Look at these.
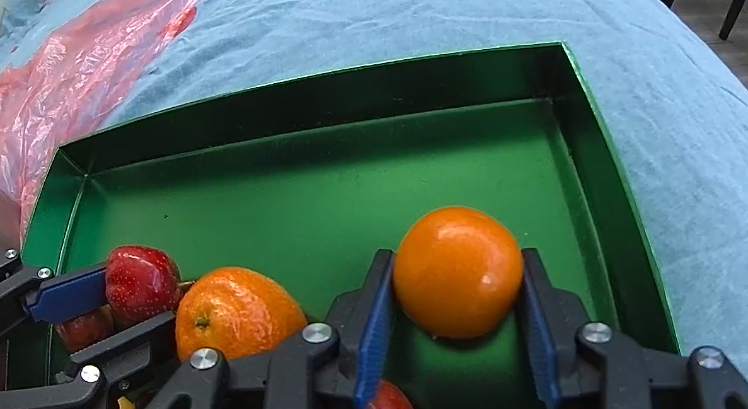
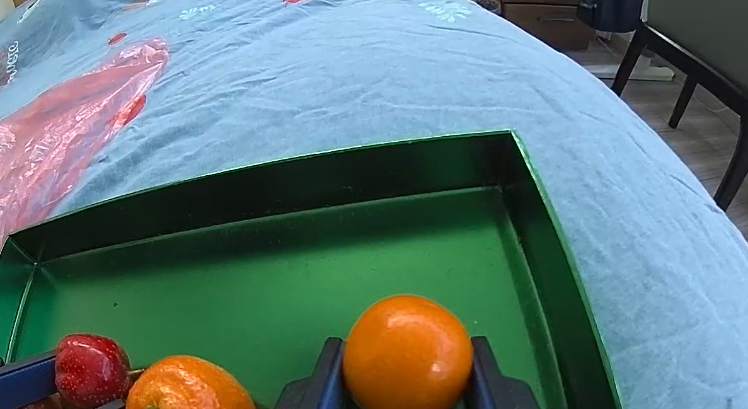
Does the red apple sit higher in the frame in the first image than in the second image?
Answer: yes
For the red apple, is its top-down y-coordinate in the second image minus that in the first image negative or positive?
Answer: positive
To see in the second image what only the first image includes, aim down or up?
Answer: down
